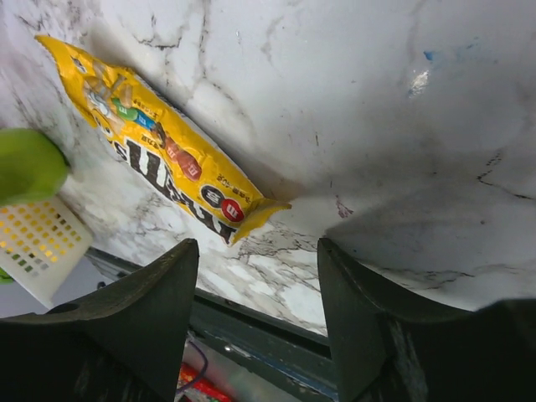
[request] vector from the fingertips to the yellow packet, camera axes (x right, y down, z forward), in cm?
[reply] [-5.1, -5.3, 0.2]
